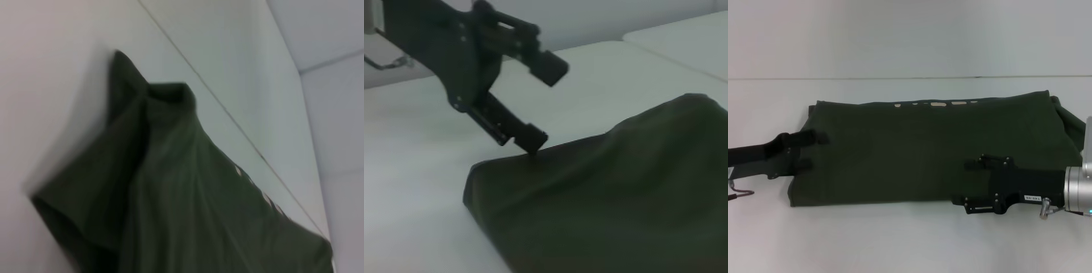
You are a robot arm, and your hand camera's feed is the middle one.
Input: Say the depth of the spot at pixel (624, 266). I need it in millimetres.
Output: roughly 359 millimetres
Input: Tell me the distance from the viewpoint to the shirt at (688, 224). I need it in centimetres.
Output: roughly 39.1 centimetres
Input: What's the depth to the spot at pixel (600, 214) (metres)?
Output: roughly 0.406 metres
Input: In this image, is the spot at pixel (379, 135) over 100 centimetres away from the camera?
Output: nope
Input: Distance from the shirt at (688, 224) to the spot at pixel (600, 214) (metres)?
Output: roughly 0.059 metres
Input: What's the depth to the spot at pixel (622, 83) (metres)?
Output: roughly 0.656 metres
